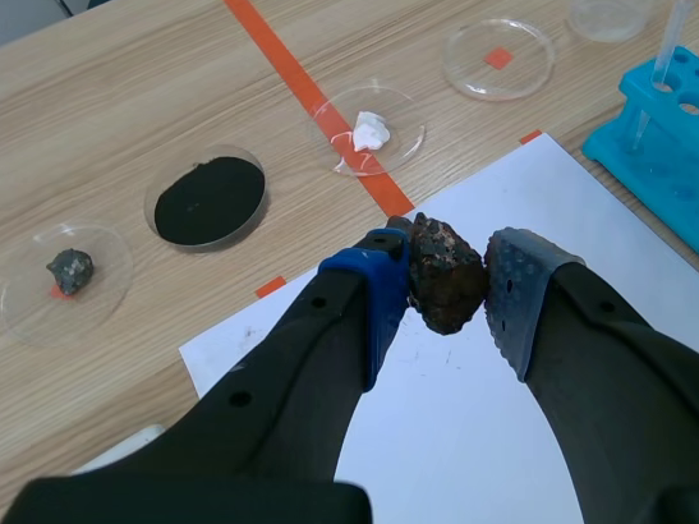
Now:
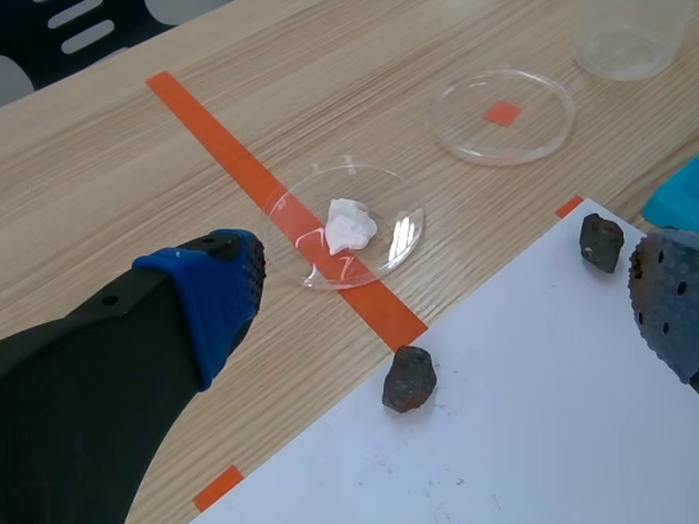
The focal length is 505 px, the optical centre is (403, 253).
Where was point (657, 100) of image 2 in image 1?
[621, 61]
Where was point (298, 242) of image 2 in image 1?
[333, 139]
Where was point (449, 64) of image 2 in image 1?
[466, 9]
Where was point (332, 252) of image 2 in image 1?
[356, 149]
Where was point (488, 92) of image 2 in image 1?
[492, 38]
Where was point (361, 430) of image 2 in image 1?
hidden
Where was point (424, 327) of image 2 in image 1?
[412, 207]
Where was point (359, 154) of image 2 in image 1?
[384, 78]
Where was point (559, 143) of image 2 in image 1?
[535, 88]
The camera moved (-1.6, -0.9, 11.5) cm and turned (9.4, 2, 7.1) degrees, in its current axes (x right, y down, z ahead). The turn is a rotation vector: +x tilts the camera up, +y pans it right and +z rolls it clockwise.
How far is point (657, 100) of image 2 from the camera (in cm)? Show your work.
Match in image 1: (621, 61)
Lens distortion: small
With the camera's turn undone = (621, 61) rotated by (-9.4, -2, -7.1) degrees = (571, 130)
Shift in x = 571 − 657 = -86 px
Pixels from centre = 571 − 403 = 168 px
Depth = (focal length × move right − pixels from centre × move ahead) / shift = (505 × (-1.6) − 168 × 11.5) / (-86) = (-808 − 1932) / (-86) = -2740 / (-86) = 31.9 cm
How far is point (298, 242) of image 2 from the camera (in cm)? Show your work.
Match in image 1: (333, 139)
Lens distortion: small
With the camera's turn undone = (333, 139) rotated by (-9.4, -2, -7.1) degrees = (308, 233)
Shift in x = 308 − 298 = 10 px
Pixels from centre = 308 − 403 = -95 px
Depth = (focal length × move right − pixels from centre × move ahead) / shift = (505 × (-1.6) − (-95) × 11.5) / 10 = (-808 − (-1092.5)) / 10 = 284.5 / 10 = 28.4 cm
